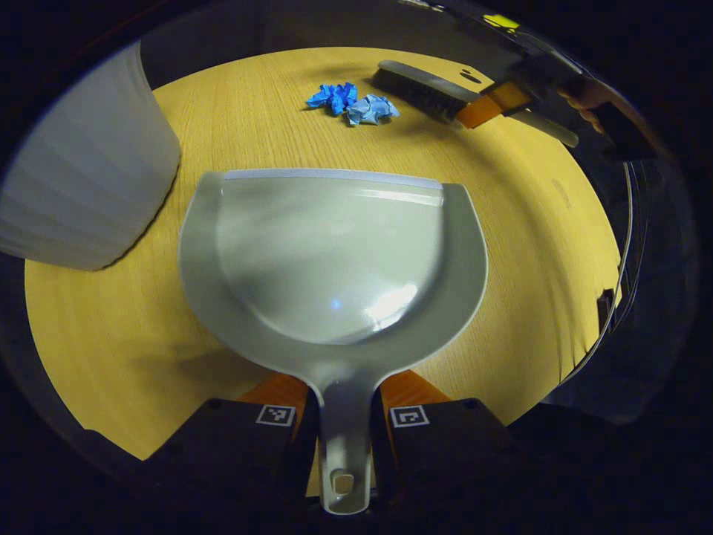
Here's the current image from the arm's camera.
[INFO] farther of point [331, 198] and point [287, 99]: point [287, 99]
[INFO] the grey dustpan at [332, 253] z-depth (centimeters): 15.5
[INFO] point [205, 141] camera range (centimeters): 16.3
